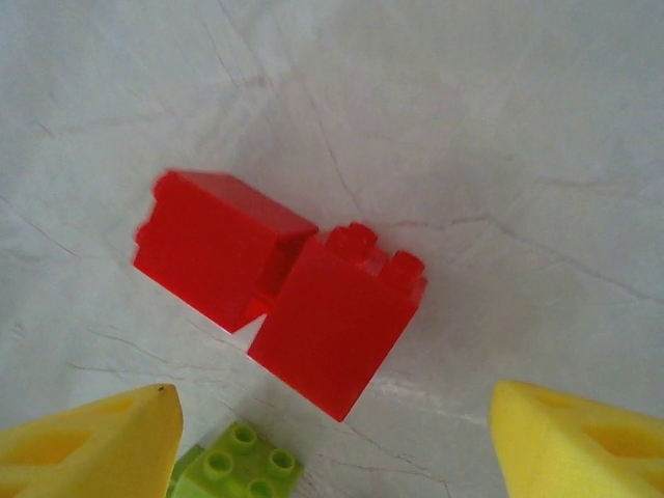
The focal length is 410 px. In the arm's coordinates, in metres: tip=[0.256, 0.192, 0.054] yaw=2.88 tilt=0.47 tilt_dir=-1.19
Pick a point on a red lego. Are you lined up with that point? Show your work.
Red lego: pixel (349, 298)
Going straight down, the gripper lands at: (346, 384)
Offset right in the picture: about 0.001 m
Offset up in the picture: about 0.023 m
Picture right, in the arm's axes = (cos(yaw), sin(yaw)) = (cos(2.88), sin(2.88)) = (-0.966, 0.259)
Picture up, in the arm's axes = (-sin(yaw), cos(yaw)) = (-0.259, -0.966)
Move = offset right * picture right + offset up * picture up = 0.001 * (-0.966, 0.259) + 0.023 * (-0.259, -0.966) = (-0.007, -0.022) m
New position = tip + move = (0.256, 0.192) + (-0.007, -0.022) = (0.249, 0.170) m
Length of the move = sqrt((-0.007)^2 + (-0.022)^2) = 0.023 m
Lined up (within 0.02 m)? 0.023 >= 0.02, so no
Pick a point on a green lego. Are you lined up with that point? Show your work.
Green lego: pixel (241, 466)
Going straight down, the gripper lands at: (346, 384)
Offset right in the picture: about -0.042 m
Offset up in the picture: about -0.040 m
Picture right, in the arm's axes = (cos(yaw), sin(yaw)) = (cos(2.88), sin(2.88)) = (-0.966, 0.259)
Picture up, in the arm's axes = (-sin(yaw), cos(yaw)) = (-0.259, -0.966)
Move = offset right * picture right + offset up * picture up = -0.042 * (-0.966, 0.259) + (-0.040) * (-0.259, -0.966) = (0.051, 0.028) m
New position = tip + move = (0.256, 0.192) + (0.051, 0.028) = (0.307, 0.220) m
Length of the move = sqrt(0.051^2 + 0.028^2) = 0.058 m
Lined up (within 0.02 m)? 0.058 >= 0.02, so no
